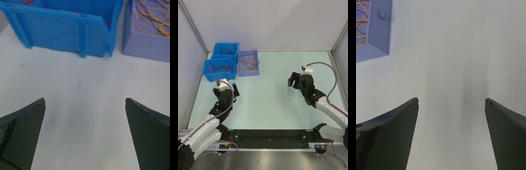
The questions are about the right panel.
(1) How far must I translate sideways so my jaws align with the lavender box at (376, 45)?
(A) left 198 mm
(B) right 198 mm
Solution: A
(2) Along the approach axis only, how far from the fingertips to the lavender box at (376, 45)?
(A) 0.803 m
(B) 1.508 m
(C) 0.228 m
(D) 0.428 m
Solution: C
